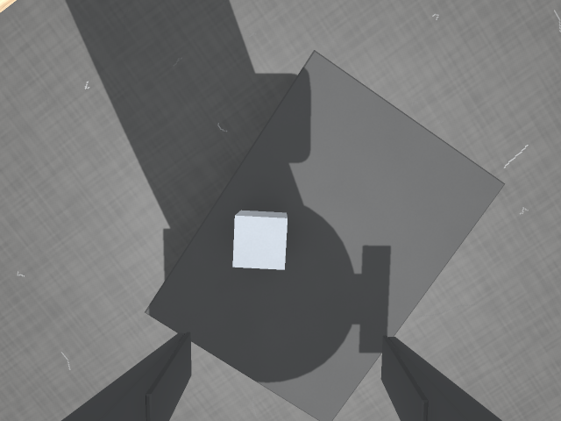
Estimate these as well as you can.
<question>Which is farther from the spot the photo was taken from, the box at (342, 246) or the cube at (259, 239)?</question>
<answer>the box</answer>
<question>what is distance of the spot at (271, 206) to the camera</question>
<answer>~14.3 cm</answer>
<question>what is distance of the spot at (245, 403) to the camera</question>
<answer>~18.0 cm</answer>
